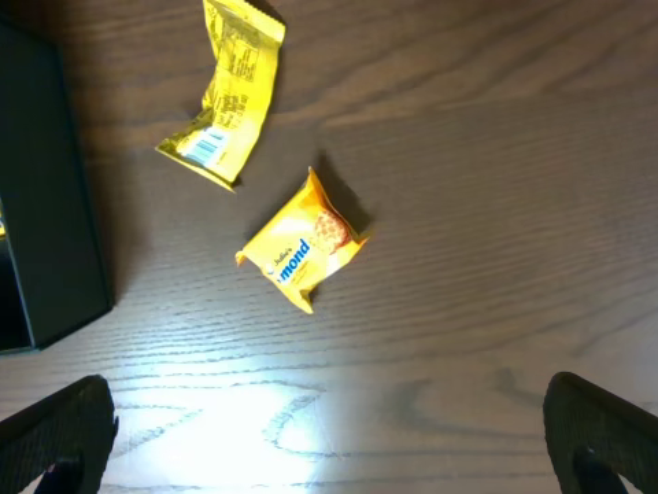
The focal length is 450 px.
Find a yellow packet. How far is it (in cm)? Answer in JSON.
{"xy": [306, 244], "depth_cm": 27.4}
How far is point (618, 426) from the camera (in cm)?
7.0
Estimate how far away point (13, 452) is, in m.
0.069
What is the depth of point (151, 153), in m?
0.295
